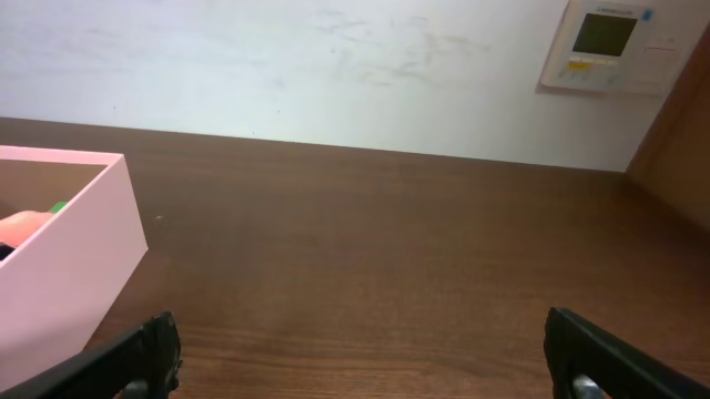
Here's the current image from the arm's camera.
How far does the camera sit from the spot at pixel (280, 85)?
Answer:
57.7 centimeters
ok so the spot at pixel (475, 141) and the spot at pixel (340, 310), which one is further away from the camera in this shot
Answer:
the spot at pixel (475, 141)
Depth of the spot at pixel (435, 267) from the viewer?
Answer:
38.4 centimeters
